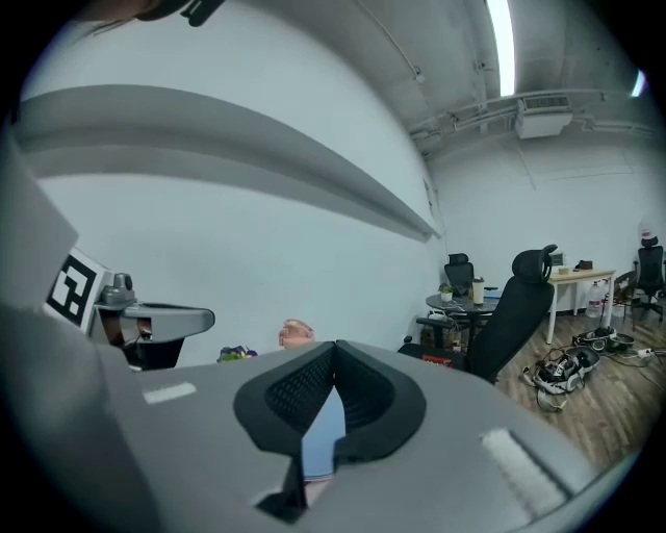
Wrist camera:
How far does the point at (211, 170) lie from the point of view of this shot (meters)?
0.347 m, roughly.
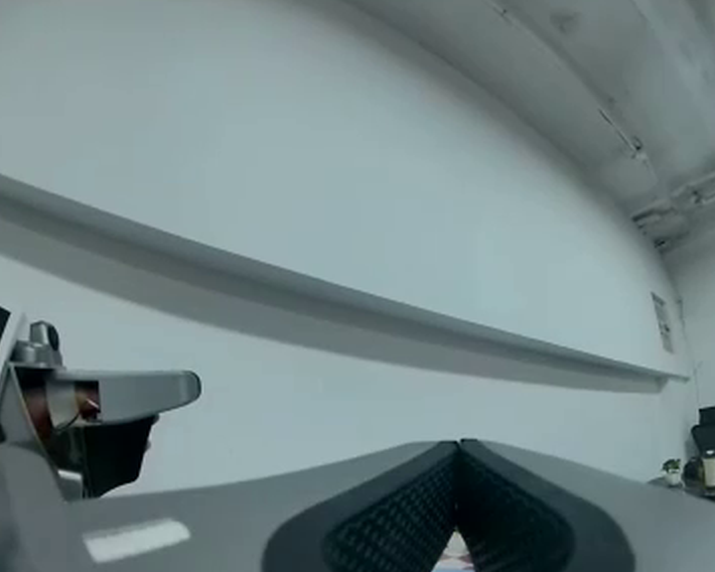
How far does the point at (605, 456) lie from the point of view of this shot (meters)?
1.167 m, roughly.
